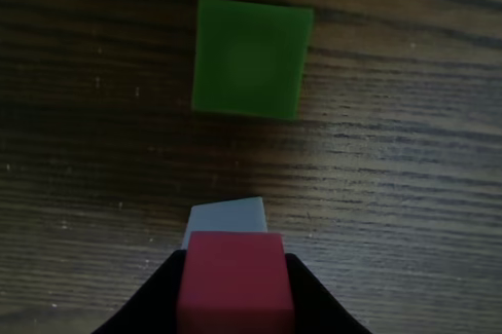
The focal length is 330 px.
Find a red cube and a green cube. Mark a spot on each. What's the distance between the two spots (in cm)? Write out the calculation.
Red cube: pixel (234, 294), depth: about 7.2 cm
Green cube: pixel (252, 35), depth: about 7.5 cm
Gap across the image: about 5.7 cm
Depth gap = 7.5 - 7.2 = 0.3 cm
Straight-line distance = sqrt(gap across the image^2 + depth gap^2) = sqrt(5.7^2 + 0.3^2) = 5.7 cm
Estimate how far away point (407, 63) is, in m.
0.10
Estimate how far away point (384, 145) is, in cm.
11.1
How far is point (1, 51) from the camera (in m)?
0.10
